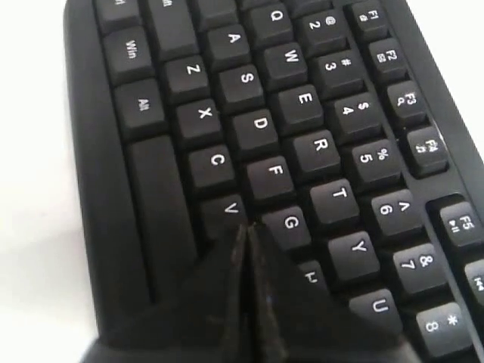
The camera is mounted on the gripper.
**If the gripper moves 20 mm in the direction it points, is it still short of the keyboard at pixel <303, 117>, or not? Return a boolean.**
true

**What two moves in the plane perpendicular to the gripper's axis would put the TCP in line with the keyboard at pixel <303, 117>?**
Move the gripper 0.02 m to the right and 0.04 m up.

